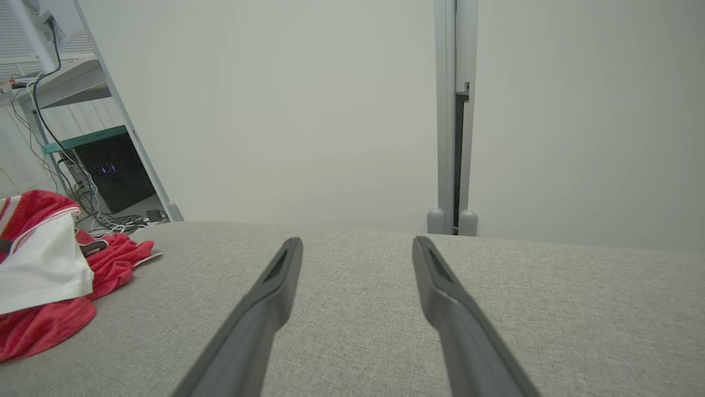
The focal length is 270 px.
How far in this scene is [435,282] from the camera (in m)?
0.081

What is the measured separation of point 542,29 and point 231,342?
0.595m

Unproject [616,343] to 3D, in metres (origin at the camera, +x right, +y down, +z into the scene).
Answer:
(0.168, 0.078, 0.165)

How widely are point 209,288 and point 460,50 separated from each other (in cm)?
54.8

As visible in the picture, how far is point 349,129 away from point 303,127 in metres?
0.122

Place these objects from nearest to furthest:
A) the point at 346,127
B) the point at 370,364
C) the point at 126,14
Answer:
1. the point at 370,364
2. the point at 346,127
3. the point at 126,14

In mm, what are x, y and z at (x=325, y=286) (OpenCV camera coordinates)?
(-25, 62, 256)

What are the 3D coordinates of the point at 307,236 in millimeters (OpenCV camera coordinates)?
(-62, 22, 374)

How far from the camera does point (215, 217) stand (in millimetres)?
968

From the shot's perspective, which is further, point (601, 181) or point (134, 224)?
point (134, 224)

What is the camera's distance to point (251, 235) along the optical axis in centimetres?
39.9

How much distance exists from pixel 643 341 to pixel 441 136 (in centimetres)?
47.4

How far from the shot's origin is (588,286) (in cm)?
21.5

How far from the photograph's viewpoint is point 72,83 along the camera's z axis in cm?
107.8

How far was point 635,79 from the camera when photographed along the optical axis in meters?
0.404

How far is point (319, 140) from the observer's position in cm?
67.2

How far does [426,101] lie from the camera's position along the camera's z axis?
0.542 m

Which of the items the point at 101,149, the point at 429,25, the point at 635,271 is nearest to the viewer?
the point at 635,271

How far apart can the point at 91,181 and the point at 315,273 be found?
84.80 inches

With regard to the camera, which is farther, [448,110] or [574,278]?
[448,110]

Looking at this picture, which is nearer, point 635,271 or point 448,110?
point 635,271

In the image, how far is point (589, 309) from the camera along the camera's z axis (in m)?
0.192

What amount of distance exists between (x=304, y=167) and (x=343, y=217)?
0.173 metres
